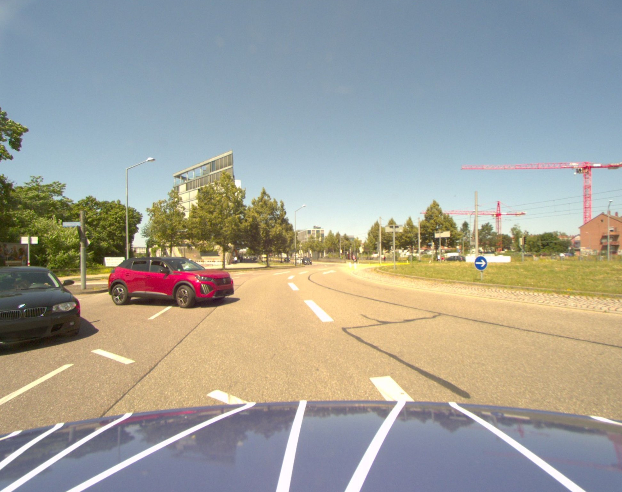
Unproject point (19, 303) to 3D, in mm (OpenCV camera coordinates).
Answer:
(-5131, 1013, 4938)

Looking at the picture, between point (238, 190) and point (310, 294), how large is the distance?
31.1 meters

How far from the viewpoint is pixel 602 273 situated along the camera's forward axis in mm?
13840

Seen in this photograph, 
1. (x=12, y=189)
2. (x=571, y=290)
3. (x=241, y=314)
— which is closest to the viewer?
(x=241, y=314)

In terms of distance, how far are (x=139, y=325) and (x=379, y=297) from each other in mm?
7349

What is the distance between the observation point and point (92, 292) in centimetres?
1287

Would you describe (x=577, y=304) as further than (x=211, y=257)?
No

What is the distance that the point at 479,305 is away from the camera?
8.44m

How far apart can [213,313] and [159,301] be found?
1767mm

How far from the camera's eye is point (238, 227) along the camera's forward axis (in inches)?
1414

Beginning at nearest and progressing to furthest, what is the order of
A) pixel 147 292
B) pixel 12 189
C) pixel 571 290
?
pixel 147 292, pixel 571 290, pixel 12 189

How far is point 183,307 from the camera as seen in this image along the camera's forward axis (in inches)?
333

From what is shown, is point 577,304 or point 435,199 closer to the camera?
point 577,304

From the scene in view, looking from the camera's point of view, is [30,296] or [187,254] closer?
[30,296]

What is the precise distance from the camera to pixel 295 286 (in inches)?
563

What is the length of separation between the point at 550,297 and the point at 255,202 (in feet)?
135

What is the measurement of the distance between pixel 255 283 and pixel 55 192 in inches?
2203

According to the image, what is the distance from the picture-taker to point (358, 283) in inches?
585

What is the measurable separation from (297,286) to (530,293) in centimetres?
914

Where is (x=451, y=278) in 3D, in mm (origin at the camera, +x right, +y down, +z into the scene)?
(6702, 1559, 14120)

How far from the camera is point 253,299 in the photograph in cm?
1068

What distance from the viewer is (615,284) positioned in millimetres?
10457

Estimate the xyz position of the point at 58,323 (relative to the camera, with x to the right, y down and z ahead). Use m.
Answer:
(-4.52, 1.39, 5.04)
